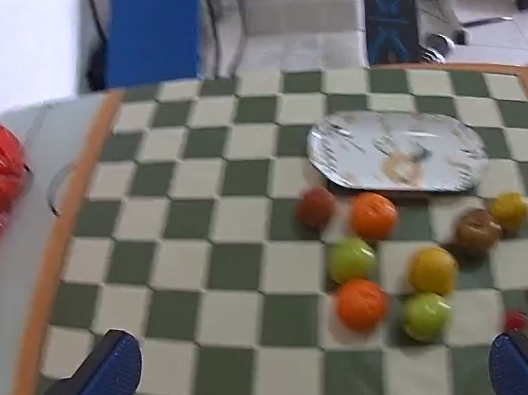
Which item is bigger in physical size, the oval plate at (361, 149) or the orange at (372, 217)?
the oval plate
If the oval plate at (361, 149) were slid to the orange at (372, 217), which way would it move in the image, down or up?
down
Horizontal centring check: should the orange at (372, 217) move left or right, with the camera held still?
left
